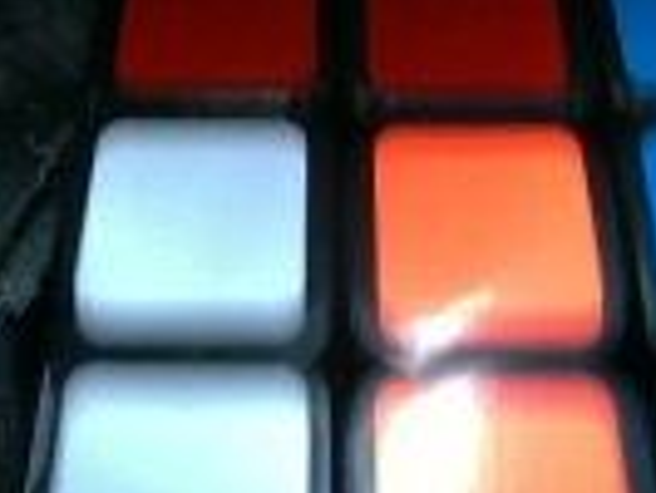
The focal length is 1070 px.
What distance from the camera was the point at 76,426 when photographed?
73 mm

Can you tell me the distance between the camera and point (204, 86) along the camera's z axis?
0.282 feet

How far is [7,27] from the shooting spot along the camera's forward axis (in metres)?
0.11

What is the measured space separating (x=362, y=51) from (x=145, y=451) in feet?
0.12

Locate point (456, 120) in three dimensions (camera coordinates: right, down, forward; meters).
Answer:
(0.010, -0.010, 0.085)

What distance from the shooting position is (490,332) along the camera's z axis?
7.5cm

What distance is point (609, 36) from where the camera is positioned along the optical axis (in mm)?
88

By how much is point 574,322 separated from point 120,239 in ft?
0.11

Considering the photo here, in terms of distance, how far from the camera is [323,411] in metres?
0.07

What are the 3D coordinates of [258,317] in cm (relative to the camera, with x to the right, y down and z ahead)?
(-0.5, 0.5, 7.6)

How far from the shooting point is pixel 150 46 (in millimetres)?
88

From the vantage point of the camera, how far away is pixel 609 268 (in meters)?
0.08

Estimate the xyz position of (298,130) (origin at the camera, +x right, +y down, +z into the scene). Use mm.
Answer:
(-2, -9, 84)

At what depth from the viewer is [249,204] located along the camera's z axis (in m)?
0.08
